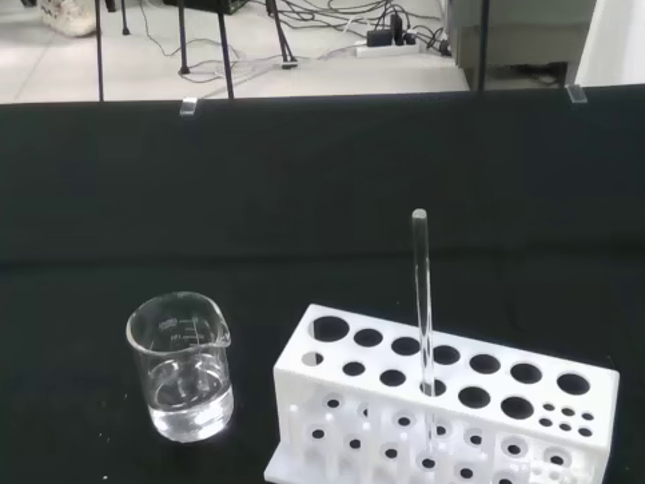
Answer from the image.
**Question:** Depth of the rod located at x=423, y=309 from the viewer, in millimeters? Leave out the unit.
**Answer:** 473

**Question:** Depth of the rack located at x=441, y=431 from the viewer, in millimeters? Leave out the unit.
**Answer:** 564

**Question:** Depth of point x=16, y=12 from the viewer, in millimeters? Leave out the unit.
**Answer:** 3216

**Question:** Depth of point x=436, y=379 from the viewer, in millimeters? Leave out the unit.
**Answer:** 549

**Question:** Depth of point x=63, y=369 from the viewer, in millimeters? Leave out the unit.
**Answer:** 694

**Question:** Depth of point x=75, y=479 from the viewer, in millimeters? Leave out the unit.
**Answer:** 605

